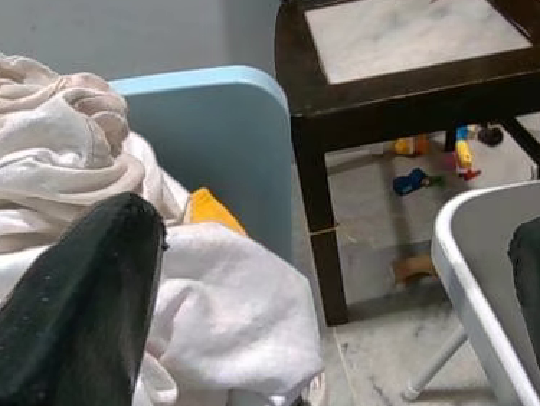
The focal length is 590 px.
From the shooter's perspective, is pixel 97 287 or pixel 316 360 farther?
pixel 316 360

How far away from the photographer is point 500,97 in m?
0.742

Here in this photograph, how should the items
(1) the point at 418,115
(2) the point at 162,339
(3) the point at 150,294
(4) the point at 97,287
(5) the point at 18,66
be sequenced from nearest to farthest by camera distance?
(4) the point at 97,287 → (3) the point at 150,294 → (2) the point at 162,339 → (5) the point at 18,66 → (1) the point at 418,115

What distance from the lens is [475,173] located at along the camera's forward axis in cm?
120.7

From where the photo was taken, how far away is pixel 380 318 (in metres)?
1.005

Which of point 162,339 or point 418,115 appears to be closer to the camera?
point 162,339

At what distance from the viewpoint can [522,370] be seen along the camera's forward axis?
420 mm

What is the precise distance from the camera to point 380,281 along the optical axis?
1.063 meters

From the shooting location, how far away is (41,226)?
223mm

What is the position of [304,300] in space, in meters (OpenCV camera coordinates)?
(0.016, 0.044, 0.261)

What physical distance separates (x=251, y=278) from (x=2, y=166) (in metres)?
0.106

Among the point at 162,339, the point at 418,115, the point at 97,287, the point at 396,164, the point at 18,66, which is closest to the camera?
the point at 97,287

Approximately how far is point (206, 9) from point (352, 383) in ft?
2.441

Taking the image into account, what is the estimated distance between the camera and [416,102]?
0.733m

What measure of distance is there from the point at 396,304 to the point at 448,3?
51.1 centimetres

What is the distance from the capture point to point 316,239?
86.8 cm

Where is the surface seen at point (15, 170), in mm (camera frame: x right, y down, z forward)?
(-96, -12, 224)

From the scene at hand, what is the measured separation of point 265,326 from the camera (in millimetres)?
232

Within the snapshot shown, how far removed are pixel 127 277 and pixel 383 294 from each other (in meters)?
0.995

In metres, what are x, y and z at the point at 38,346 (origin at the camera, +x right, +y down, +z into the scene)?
(-0.025, 0.015, 0.062)

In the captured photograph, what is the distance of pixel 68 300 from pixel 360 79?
29.26 inches

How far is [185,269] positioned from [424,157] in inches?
44.47

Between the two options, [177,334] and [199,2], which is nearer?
[177,334]
